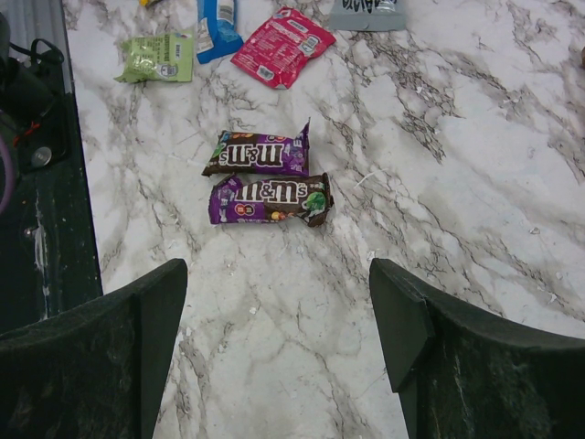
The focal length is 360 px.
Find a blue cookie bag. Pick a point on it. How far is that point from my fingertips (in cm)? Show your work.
Where the fingertips would meet: at (277, 265), depth ≈ 14.9 cm
Blue cookie bag: at (218, 38), depth ≈ 44.6 cm
Forward = object depth - fingertip depth = 44.6 - 14.9 = 29.7 cm
Right of the fingertips ≈ -8.8 cm
Down from the fingertips ≈ -24.5 cm
Straight-line distance = √(forward² + right² + down²) = √(29.7² + (-8.8)² + (-24.5)²) = 39.5 cm
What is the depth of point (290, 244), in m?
0.359
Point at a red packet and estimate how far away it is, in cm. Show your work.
Location: (289, 40)
Edge pixels: (254, 77), (310, 20)
Span in the image = √((310 - 254)² + (77 - 20)²) = 80 px
Physical span ≈ 10.1 cm
Distance = focal length · physical span / span in the image = 360 · 10.1 / 80 = 45.5 cm
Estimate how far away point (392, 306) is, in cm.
11.8
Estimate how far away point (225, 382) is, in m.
0.327
